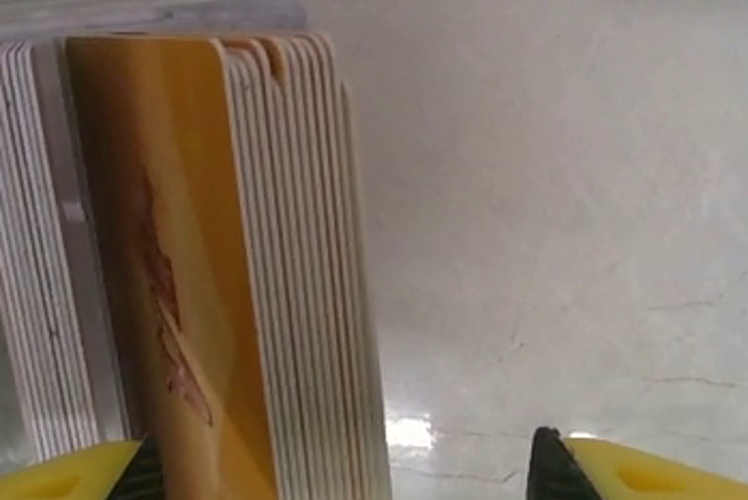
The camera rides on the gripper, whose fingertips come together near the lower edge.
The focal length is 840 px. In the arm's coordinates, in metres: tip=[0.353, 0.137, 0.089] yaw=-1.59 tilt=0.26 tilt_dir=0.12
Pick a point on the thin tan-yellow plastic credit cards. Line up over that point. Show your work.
Thin tan-yellow plastic credit cards: pixel (204, 292)
Spot straight below the gripper: (346, 478)
Offset right in the picture ≈ -0.016 m
Offset up in the picture ≈ 0.020 m
Picture right, in the arm's axes = (cos(yaw), sin(yaw)) = (cos(-1.59), sin(-1.59)) = (-0.019, -1.000)
Picture up, in the arm's axes = (-sin(yaw), cos(yaw)) = (1.000, -0.019)
Move = offset right · picture right + offset up · picture up = -0.016 · (-0.019, -1.000) + 0.020 · (1.000, -0.019) = (0.020, 0.016) m
Target = tip + move = (0.353, 0.137) + (0.020, 0.016) = (0.373, 0.153) m
Length of the move = √(0.020² + 0.016²) = 0.026 m
Lined up before the move (within 0.02 m)? 0.026 ≥ 0.02, so no
